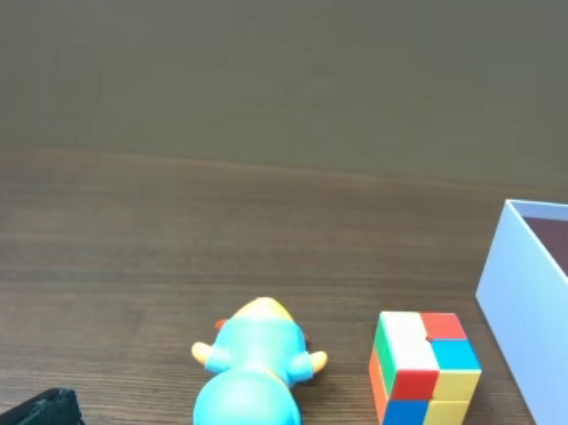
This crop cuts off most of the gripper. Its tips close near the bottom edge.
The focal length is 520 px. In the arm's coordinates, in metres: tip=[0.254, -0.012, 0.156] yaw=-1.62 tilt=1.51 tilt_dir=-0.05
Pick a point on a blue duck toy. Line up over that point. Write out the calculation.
Blue duck toy: pixel (247, 421)
Where the gripper would land: below the image
Offset right in the image ≈ -0.025 m
Offset up in the image ≈ 0.104 m
Image right, in the arm's axes = (cos(yaw), sin(yaw)) = (cos(-1.62), sin(-1.62)) = (-0.049, -0.999)
Image up, in the arm's axes = (-sin(yaw), cos(yaw)) = (0.999, -0.049)
Move = offset right × image right + offset up × image up = -0.025 × (-0.049, -0.999) + 0.104 × (0.999, -0.049) = (0.105, 0.020) m
New position = tip + move = (0.254, -0.012) + (0.105, 0.020) = (0.359, 0.008) m
Distance to move = √(0.105² + 0.020²) = 0.107 m
Lined up already (within 0.02 m)? 0.107 ≥ 0.02, so no
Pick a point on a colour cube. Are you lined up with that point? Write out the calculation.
Colour cube: pixel (424, 366)
Where the gripper would land: below the image
Offset right in the image ≈ 0.065 m
Offset up in the image ≈ 0.142 m
Image right, in the arm's axes = (cos(yaw), sin(yaw)) = (cos(-1.62), sin(-1.62)) = (-0.049, -0.999)
Image up, in the arm's axes = (-sin(yaw), cos(yaw)) = (0.999, -0.049)
Move = offset right × image right + offset up × image up = 0.065 × (-0.049, -0.999) + 0.142 × (0.999, -0.049) = (0.139, -0.072) m
New position = tip + move = (0.254, -0.012) + (0.139, -0.072) = (0.393, -0.084) m
Distance to move = √(0.139² + (-0.072)²) = 0.157 m
Lined up (within 0.02 m)? 0.157 ≥ 0.02, so no
